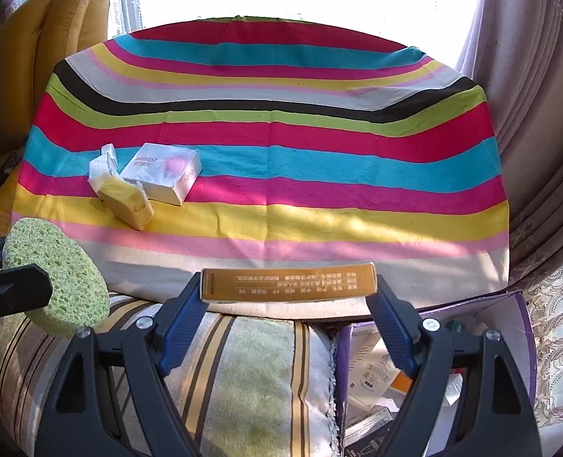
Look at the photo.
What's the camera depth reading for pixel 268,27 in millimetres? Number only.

425

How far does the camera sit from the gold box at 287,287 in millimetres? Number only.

100

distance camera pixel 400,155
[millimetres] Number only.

342

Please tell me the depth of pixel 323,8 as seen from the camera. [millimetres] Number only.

398

